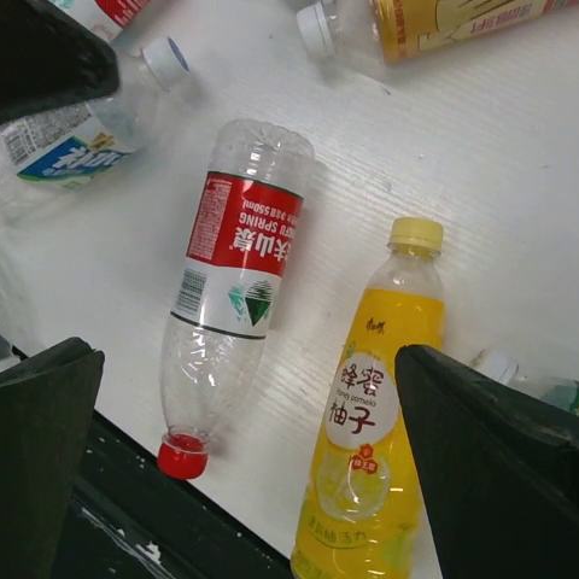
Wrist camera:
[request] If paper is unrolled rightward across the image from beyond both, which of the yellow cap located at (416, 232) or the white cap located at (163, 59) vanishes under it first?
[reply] The white cap
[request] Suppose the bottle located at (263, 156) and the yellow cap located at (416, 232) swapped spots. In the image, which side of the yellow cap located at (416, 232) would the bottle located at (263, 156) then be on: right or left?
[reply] Right
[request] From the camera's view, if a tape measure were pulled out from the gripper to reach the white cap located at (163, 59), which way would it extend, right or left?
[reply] Left
